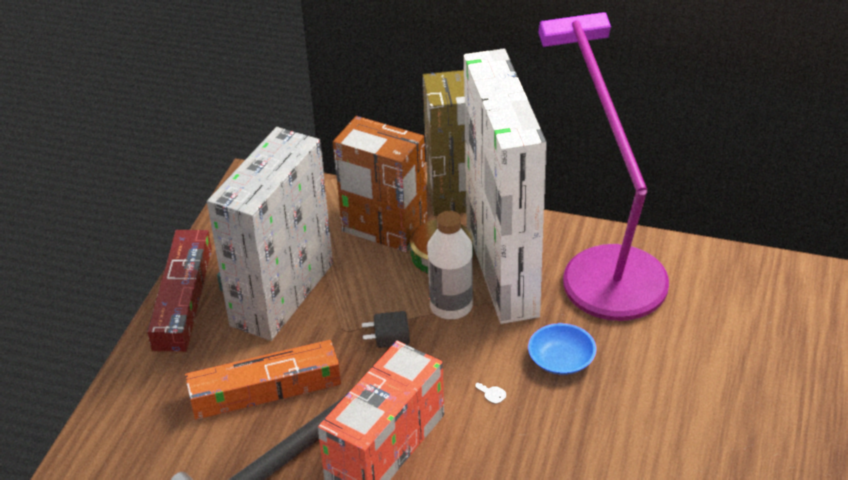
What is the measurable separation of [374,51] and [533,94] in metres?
0.274

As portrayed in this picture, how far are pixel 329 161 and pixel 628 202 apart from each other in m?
0.542

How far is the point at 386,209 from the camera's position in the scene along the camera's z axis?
1831mm

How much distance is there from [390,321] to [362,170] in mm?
213

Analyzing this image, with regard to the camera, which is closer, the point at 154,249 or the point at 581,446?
the point at 581,446

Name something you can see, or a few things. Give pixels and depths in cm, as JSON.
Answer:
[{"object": "box", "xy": [504, 184], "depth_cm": 160.3}]

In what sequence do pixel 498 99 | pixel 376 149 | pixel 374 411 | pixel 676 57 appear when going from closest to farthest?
pixel 374 411 → pixel 498 99 → pixel 376 149 → pixel 676 57

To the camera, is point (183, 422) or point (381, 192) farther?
point (381, 192)

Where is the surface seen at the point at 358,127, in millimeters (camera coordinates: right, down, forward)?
(-88, -151, 1818)

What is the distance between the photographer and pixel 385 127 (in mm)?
1816

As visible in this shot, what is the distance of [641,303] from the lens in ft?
5.758

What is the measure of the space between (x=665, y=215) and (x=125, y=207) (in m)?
1.258

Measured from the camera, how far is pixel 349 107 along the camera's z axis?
2347 millimetres

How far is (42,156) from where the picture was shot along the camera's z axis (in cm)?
311.8

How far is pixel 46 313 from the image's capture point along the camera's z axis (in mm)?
2732

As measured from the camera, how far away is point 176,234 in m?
1.857

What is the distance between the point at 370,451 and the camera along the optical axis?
1503 mm

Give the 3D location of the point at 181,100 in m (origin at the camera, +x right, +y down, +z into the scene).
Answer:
(-0.584, -0.336, 3.264)
